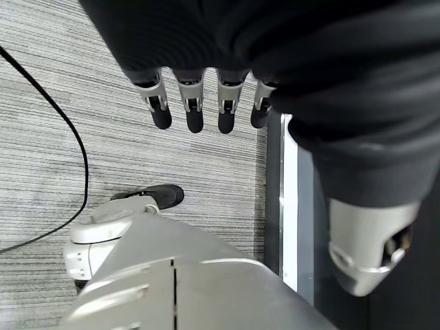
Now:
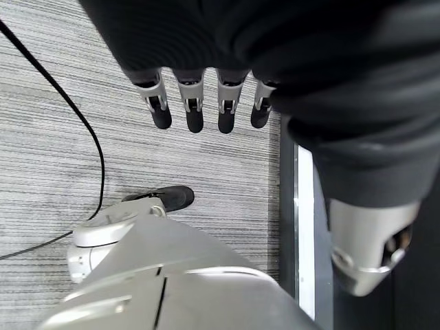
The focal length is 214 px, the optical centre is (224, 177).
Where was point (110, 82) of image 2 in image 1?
[100, 79]
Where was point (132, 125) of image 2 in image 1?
[122, 123]
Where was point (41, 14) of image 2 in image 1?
[28, 6]
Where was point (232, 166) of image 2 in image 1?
[221, 166]
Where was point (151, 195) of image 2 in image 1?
[141, 193]
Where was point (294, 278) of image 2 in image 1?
[279, 273]
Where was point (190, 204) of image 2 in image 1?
[180, 203]
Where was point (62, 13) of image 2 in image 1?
[50, 6]
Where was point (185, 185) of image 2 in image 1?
[174, 183]
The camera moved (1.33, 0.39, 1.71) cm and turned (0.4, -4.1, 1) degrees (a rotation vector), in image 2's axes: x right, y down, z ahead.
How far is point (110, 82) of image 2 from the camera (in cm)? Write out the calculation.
Match in image 1: (100, 79)
Lens distortion: small
Corrected for the turn = (100, 79) rotated by (-0.4, 4.1, -1) degrees = (118, 86)
Shift in x = 118 - 110 = 8 px, too small to triangulate
Depth by eye ≈ 58.1 cm
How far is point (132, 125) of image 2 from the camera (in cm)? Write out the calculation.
Match in image 1: (122, 123)
Lens distortion: small
Corrected for the turn = (122, 123) rotated by (-0.4, 4.1, -1) degrees = (139, 128)
Shift in x = 139 - 132 = 7 px, too small to triangulate
Depth by eye ≈ 58.6 cm
